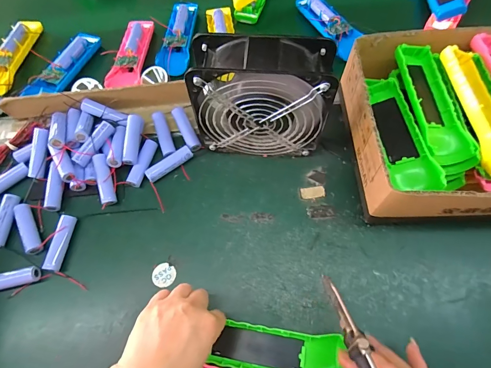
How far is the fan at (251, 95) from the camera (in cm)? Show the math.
Edges: (185, 87), (338, 87)
True size ≈ 17.6 cm
Size in the image = 338 − 185 = 153 px
Focal length ≈ 310 px
Distance from the camera = focal length × true size ÷ size in the image = 310 × 17.6 ÷ 153 = 35.7 cm
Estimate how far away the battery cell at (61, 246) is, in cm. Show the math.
Edges: (70, 215), (49, 270)
True size ≈ 7.1 cm
Size in the image = √((70 − 49)² + (270 − 215)²) = 59 px
Distance from the camera = focal length × true size ÷ size in the image = 310 × 7.1 ÷ 59 = 37.3 cm
